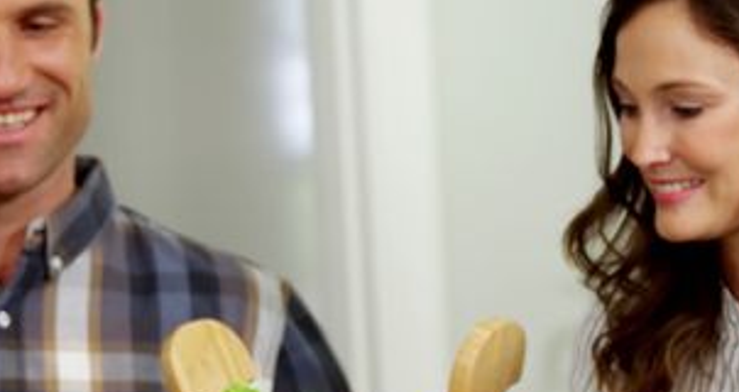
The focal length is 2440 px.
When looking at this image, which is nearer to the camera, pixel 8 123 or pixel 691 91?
pixel 691 91

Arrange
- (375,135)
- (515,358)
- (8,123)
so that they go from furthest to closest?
(375,135), (8,123), (515,358)

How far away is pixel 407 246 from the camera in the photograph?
299 cm

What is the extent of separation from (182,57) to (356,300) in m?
0.55

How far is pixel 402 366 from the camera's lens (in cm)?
298

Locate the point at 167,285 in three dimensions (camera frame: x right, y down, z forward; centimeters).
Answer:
(-20, 9, 242)

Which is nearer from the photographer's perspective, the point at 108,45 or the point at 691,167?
the point at 691,167

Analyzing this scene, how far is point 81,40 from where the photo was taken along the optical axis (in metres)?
2.41

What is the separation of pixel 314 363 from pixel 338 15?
685 millimetres

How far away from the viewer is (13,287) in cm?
234

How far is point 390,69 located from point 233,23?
0.39 meters

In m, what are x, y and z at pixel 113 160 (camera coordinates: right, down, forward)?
(-0.36, -0.05, 3.42)

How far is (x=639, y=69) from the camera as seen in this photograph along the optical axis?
6.47ft

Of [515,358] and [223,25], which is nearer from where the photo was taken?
[515,358]

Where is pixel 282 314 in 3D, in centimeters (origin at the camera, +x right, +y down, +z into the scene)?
(-9, 12, 243)

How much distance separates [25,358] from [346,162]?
2.45 feet

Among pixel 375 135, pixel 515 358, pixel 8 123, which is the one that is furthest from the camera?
pixel 375 135

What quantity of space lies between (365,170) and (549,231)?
0.26 m

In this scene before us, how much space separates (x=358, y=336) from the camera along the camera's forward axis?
9.84 feet

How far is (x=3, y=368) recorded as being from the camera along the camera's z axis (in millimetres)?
2323

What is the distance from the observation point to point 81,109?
2.41 m

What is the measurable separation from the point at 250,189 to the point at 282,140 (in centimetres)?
9

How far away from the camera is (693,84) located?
76.4 inches
